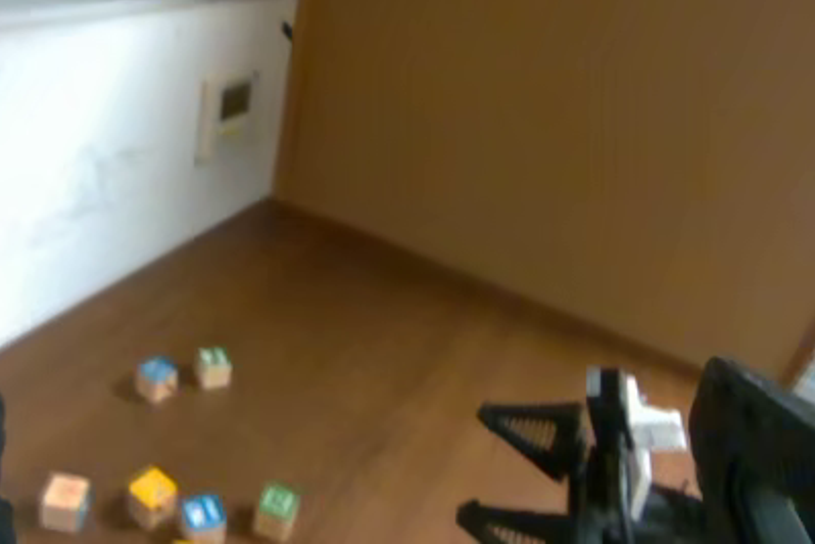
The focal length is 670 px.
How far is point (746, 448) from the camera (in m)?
0.075
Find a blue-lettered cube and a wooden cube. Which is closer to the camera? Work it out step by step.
Blue-lettered cube: at (158, 377), depth ≈ 71.7 cm
Wooden cube: at (68, 491), depth ≈ 56.6 cm
Depths: 56.6 < 71.7
Closer to the camera: wooden cube
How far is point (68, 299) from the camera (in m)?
0.832
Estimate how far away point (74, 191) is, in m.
0.776
